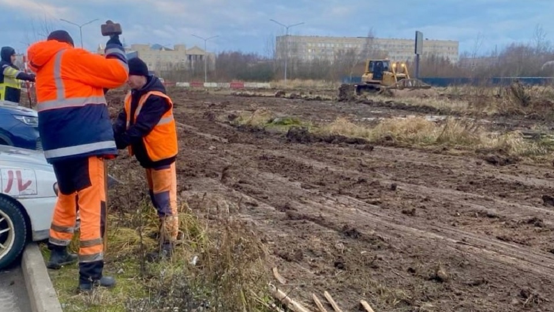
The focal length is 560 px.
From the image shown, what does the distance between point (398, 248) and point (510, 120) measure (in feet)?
51.3

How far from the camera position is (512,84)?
76.5 ft

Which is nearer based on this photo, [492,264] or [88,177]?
[88,177]

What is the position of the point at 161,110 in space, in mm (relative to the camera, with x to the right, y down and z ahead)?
(-1049, -411, 5035)

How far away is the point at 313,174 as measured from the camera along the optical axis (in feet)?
33.2

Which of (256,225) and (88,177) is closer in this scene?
(88,177)

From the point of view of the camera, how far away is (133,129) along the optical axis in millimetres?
4957

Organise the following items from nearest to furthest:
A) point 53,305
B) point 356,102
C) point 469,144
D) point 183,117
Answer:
point 53,305 → point 469,144 → point 183,117 → point 356,102

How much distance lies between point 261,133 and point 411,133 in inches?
176

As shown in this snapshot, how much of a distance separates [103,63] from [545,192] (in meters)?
7.13

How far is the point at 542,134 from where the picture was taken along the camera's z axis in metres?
14.5

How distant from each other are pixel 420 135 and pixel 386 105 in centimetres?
1313

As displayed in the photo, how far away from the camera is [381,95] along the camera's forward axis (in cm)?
3347

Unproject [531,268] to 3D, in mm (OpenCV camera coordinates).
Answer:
(2492, 1098, 5430)

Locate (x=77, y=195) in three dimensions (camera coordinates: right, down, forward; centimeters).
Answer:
(-172, 34, 480)

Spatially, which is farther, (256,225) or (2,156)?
(256,225)

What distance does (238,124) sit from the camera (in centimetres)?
1848

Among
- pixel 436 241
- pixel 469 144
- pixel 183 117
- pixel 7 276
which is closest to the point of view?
pixel 7 276

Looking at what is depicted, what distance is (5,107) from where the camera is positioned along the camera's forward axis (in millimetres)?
8492

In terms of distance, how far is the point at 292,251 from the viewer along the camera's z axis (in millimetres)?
5766

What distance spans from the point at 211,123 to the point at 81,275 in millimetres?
14839

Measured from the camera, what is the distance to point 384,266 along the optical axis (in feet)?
17.5

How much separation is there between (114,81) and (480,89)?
2914cm
